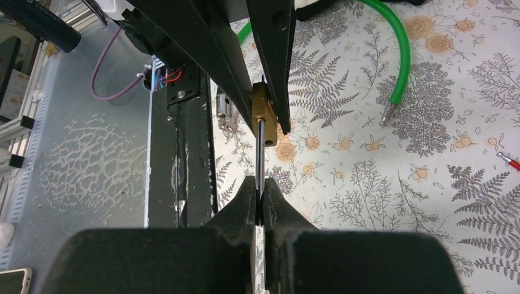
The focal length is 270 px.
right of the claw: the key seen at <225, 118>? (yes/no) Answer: No.
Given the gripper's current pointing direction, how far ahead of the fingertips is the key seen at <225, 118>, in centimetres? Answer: Around 23.2cm to go.
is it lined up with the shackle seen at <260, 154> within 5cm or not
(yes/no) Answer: Yes.
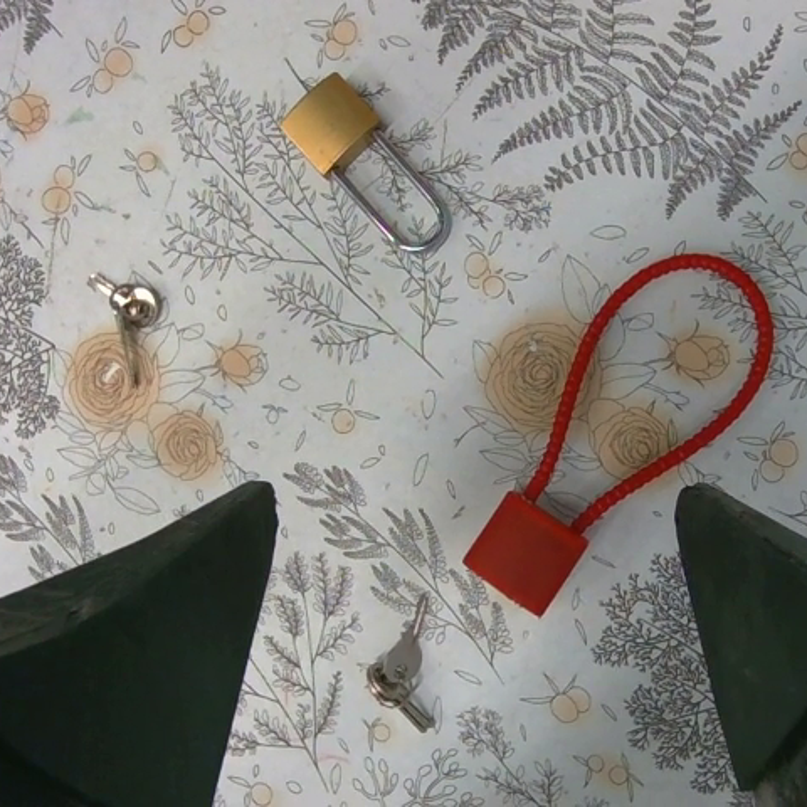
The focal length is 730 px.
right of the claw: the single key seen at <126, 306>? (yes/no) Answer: No.
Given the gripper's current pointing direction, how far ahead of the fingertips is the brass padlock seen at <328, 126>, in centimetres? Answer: Around 16.7cm to go.
